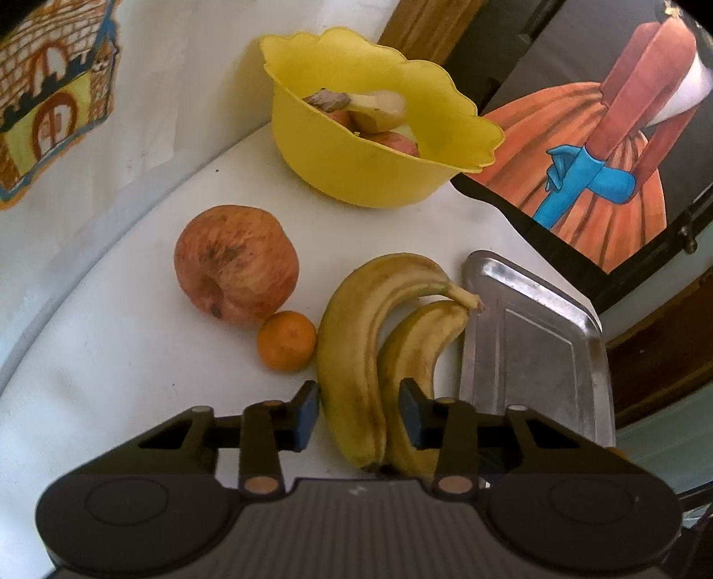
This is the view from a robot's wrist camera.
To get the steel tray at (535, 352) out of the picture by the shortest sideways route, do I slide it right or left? right
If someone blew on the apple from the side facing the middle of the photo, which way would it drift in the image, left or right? left
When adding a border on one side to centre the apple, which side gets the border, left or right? left
